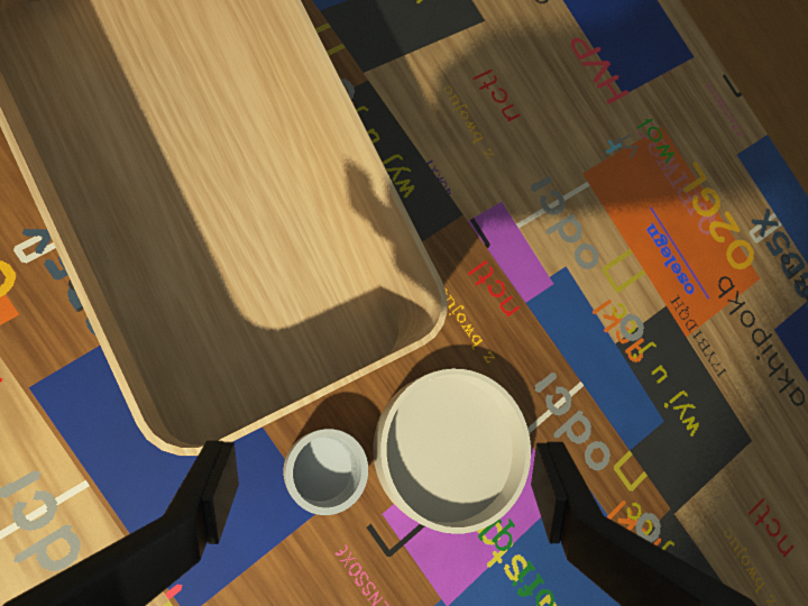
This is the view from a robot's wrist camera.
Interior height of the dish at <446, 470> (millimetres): 15
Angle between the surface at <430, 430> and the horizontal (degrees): 0
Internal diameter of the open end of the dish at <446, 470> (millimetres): 74
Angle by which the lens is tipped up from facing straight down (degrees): 20
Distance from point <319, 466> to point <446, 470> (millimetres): 65
